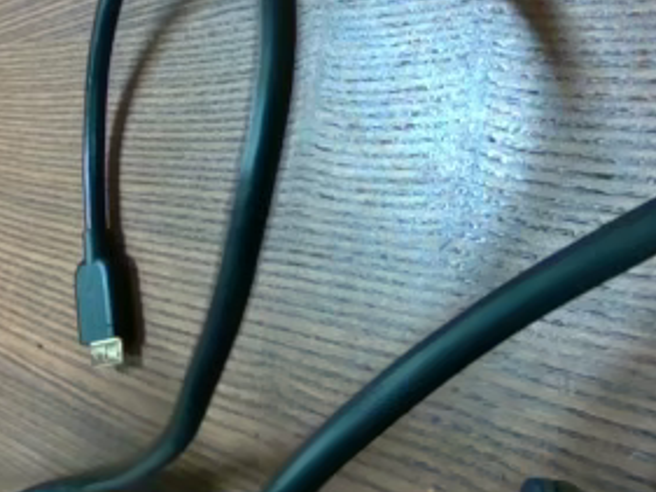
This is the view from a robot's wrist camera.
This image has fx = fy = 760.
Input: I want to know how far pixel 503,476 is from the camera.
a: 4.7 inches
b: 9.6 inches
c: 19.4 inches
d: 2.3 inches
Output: a
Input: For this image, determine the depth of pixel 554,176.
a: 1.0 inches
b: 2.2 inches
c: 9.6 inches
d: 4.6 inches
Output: d
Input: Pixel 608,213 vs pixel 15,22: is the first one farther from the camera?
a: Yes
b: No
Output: b
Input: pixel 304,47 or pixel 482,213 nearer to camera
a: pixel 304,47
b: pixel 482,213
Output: b
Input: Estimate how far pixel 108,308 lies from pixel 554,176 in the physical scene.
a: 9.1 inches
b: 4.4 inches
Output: b
